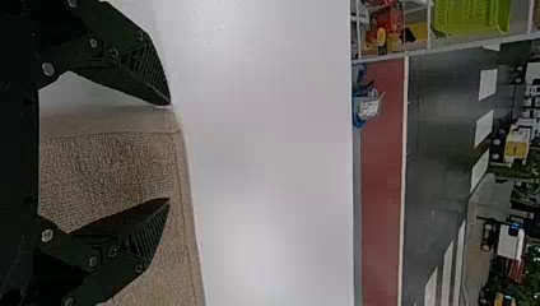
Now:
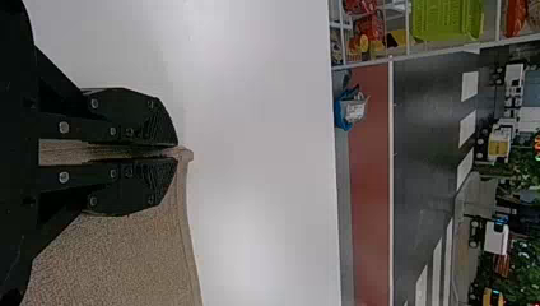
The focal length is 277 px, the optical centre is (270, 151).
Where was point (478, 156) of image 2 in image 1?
[494, 157]
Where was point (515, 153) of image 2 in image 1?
[533, 155]
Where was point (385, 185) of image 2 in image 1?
[396, 185]
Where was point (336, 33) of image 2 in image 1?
[352, 27]
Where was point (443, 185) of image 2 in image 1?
[457, 186]
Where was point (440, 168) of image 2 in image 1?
[454, 168]
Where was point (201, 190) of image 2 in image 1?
[202, 194]
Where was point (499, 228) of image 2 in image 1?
[514, 232]
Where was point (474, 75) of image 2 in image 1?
[493, 73]
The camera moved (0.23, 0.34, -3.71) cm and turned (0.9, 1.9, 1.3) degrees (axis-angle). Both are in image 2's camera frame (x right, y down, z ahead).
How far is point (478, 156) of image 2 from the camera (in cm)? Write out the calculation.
Match in image 1: (494, 157)
Lens distortion: small
With the camera's turn undone = (494, 157) rotated by (-0.9, -1.9, -1.3) degrees = (479, 156)
Disparity in x = 479 - 478 = 1 px, too small to triangulate
Depth by eye ≈ 729.2 cm
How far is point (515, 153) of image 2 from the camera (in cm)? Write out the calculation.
Match in image 1: (533, 155)
Lens distortion: small
With the camera's turn undone = (533, 155) rotated by (-0.9, -1.9, -1.3) degrees = (516, 153)
Disparity in x = 516 - 515 = 1 px, too small to triangulate
Depth by eye ≈ 716.4 cm
